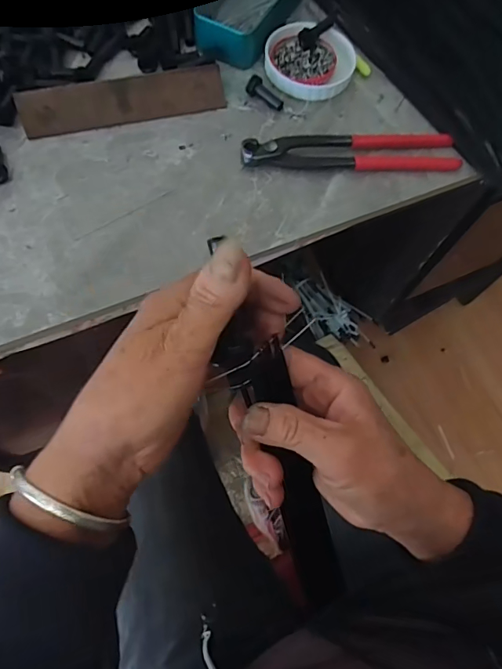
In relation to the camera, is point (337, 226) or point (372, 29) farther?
point (372, 29)

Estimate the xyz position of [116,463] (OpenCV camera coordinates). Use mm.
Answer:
(-60, 58, 197)

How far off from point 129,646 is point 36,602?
0.30 metres

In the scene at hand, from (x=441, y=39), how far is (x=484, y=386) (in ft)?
3.19

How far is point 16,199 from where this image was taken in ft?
1.22

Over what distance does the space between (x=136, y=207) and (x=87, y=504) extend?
0.847 feet

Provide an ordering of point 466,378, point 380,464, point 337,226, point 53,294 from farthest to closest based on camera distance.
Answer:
point 466,378, point 337,226, point 53,294, point 380,464

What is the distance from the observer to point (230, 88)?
0.44m

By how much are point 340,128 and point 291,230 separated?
5.40 inches

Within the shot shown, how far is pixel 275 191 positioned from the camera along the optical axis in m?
0.39

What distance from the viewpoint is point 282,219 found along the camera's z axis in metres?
0.38

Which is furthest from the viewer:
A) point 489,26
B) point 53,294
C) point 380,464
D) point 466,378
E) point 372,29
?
point 466,378

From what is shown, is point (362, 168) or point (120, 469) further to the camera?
point (362, 168)

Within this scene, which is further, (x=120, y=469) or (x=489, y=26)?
(x=489, y=26)

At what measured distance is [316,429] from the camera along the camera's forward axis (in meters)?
0.23

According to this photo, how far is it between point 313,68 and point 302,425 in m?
0.38

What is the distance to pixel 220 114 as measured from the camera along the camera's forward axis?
42.3 centimetres

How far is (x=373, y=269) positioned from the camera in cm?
101.9

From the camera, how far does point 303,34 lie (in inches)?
17.62

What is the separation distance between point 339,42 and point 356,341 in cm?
80.0

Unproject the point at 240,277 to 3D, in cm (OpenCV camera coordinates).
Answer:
(-0.5, -2.6, 20.3)

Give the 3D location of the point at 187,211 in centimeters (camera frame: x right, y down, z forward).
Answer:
(-5.4, -10.5, 37.6)

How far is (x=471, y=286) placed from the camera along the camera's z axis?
122.9 centimetres
